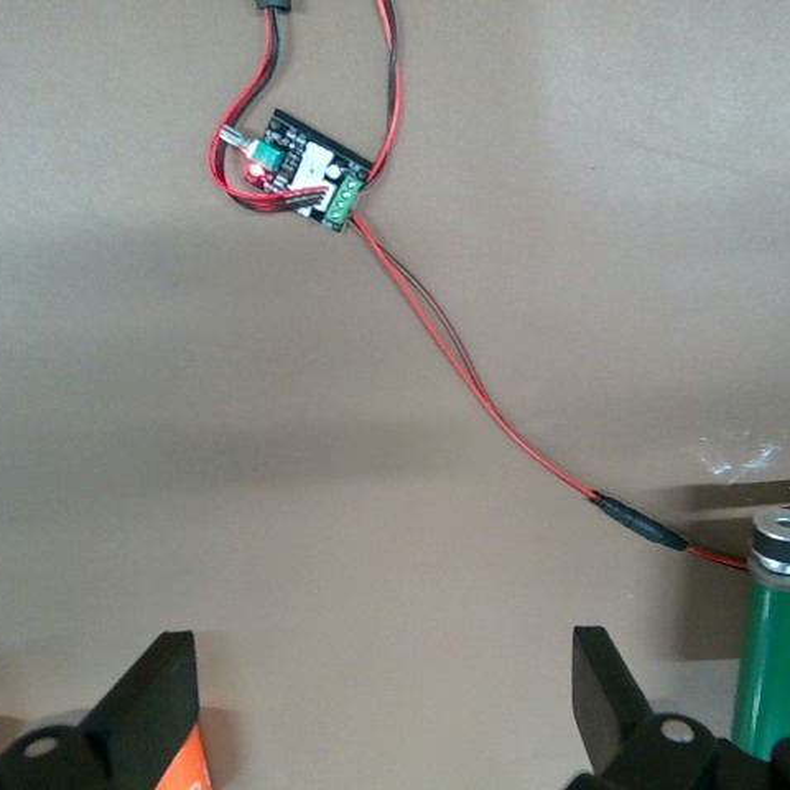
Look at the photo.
In the end effector frame, the vertical misalignment between the approach axis and the small circuit board seen at (293,157) is sixteen centimetres up.
The gripper's remaining advance to be level with the small circuit board seen at (293,157) is thirteen centimetres.
Relative to my fingers, the small circuit board seen at (293,157) is on my left.
